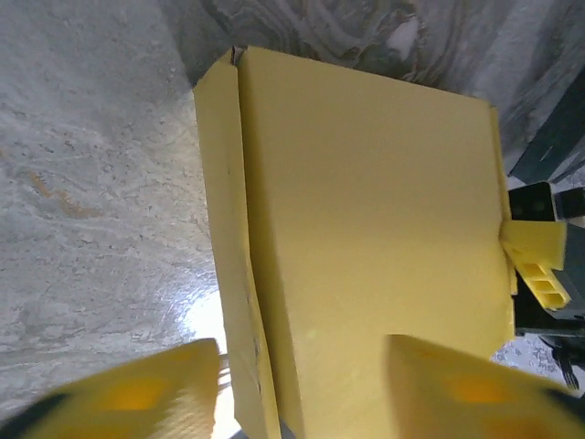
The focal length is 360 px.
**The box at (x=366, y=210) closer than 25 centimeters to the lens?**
Yes.

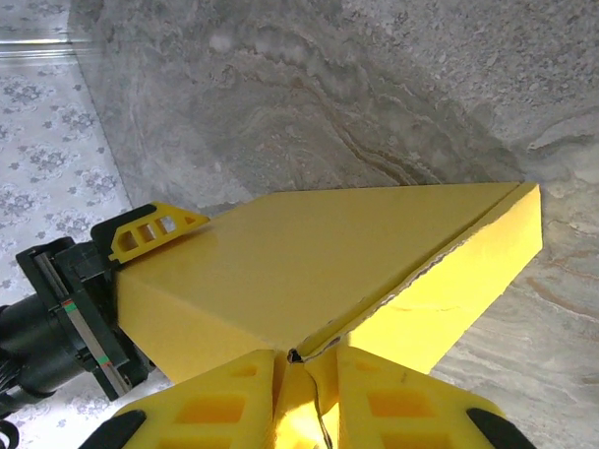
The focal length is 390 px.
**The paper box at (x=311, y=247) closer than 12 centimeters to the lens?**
No.

